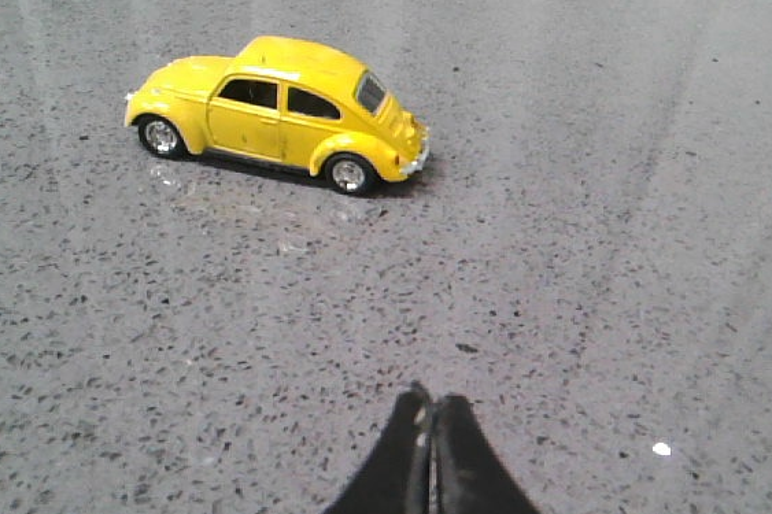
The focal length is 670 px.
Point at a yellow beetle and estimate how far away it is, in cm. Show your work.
Location: (294, 103)
Opposite edges: (145, 80), (427, 137)
Size in the image = sqrt((427 - 145)^2 + (137 - 80)^2) = 288 px
Physical size ≈ 10.4 cm
Depth = focal length * physical size / size in the image = 670 * 10.4 / 288 = 24.2 cm
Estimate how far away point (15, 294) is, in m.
0.184
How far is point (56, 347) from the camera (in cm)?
17.1
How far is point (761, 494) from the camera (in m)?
0.165
